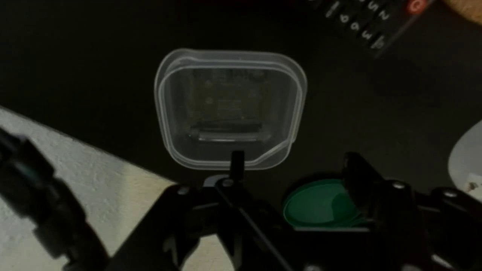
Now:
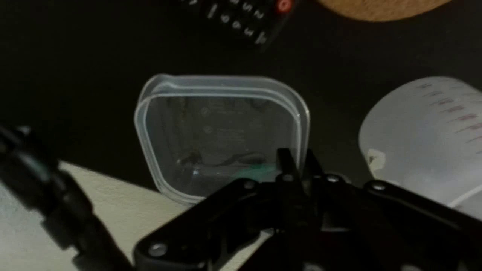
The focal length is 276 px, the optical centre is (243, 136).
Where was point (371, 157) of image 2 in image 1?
[472, 184]
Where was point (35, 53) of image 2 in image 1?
[125, 47]
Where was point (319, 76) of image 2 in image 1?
[422, 88]
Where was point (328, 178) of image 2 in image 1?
on the gripper
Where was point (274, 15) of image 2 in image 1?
[402, 16]
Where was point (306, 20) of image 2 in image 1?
[427, 24]
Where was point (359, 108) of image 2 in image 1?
[457, 127]
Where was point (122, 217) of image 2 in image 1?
hidden
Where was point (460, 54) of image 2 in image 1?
out of view
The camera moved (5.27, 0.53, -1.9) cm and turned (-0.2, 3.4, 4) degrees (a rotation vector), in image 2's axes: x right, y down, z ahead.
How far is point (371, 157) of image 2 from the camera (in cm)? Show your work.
Same point in image 1: (472, 184)
Lens distortion: small
With the camera's turn undone = (472, 184) rotated by (0.2, -3.4, -4) degrees = (448, 166)
Shift in x = 448 - 371 = 77 px
Pixels from centre = 448 - 243 = 205 px
Depth = (focal length * move right - pixels from centre * move ahead) / shift = (276 * 5.27 - 205 * (-1.9)) / 77 = (1454.52 - (-389.5)) / 77 = 1844.02 / 77 = 23.9 cm
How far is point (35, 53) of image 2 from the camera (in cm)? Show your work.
Same point in image 1: (125, 47)
Lens distortion: small
With the camera's turn undone = (125, 47) rotated by (0.2, -3.4, -4) degrees = (99, 53)
Shift in x = 99 - 35 = 64 px
Pixels from centre = 99 - 243 = -144 px
Depth = (focal length * move right - pixels from centre * move ahead) / shift = (276 * 5.27 - (-144) * (-1.9)) / 64 = (1454.52 - 273.6) / 64 = 1180.92 / 64 = 18.5 cm
